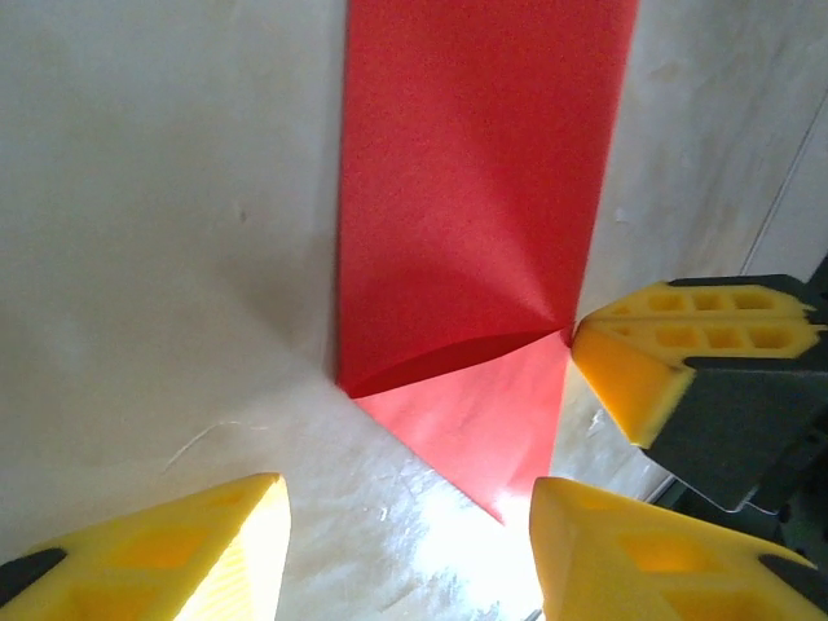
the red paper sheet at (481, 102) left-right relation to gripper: right
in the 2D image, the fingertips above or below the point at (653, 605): above
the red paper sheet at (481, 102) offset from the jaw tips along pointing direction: 4.8 centimetres
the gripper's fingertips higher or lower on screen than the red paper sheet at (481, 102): lower
